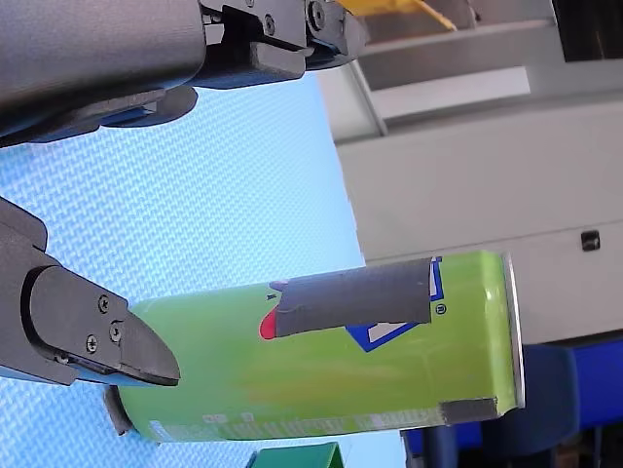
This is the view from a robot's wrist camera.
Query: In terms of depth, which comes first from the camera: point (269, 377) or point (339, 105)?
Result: Point (269, 377)
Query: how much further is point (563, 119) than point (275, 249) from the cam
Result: Approximately 1.7 m
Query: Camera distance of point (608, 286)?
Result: Approximately 2.3 m
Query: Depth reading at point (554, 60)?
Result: Approximately 2.2 m
